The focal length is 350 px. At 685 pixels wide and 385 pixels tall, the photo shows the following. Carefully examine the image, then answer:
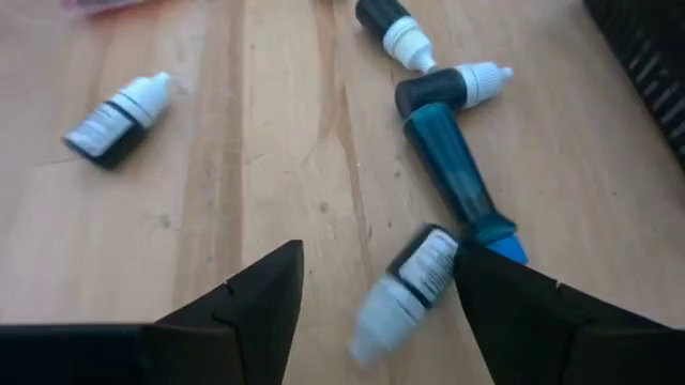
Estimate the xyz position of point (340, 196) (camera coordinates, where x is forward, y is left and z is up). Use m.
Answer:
(0.138, 0.001, -0.001)

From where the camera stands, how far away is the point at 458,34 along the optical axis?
0.17 meters

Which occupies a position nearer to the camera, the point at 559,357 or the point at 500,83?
the point at 559,357

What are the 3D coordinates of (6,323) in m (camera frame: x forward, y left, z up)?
(0.125, 0.122, -0.047)

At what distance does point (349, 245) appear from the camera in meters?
0.13

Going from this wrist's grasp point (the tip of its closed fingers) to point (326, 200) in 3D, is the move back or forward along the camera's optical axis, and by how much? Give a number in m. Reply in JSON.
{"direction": "forward", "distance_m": 0.028}

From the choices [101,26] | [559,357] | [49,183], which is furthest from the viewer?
[101,26]

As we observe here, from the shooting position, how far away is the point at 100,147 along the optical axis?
13.5cm

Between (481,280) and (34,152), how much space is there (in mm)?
191

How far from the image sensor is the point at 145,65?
0.17 metres

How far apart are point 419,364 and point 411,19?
0.14 meters

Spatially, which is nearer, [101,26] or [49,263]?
[49,263]

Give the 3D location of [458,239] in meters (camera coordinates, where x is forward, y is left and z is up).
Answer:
(0.127, -0.043, -0.016)

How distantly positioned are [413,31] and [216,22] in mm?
104

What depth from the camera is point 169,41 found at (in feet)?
0.58

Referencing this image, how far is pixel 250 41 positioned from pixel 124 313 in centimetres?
13.5

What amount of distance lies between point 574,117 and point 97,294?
0.666ft

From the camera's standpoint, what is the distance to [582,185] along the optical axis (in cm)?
13.4

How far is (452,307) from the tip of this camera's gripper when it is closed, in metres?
0.04

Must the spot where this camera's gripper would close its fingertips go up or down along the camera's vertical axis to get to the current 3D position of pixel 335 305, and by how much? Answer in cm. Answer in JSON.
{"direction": "down", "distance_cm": 2.0}

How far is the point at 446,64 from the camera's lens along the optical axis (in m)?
0.16

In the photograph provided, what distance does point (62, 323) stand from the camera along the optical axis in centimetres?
12.4

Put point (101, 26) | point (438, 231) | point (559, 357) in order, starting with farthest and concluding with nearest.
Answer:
point (101, 26)
point (438, 231)
point (559, 357)

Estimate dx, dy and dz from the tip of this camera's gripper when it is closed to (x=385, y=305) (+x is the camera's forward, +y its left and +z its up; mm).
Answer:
(7, -4, -19)

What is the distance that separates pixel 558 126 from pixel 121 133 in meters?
0.18

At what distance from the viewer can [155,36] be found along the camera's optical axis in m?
0.18

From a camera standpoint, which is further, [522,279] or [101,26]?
[101,26]
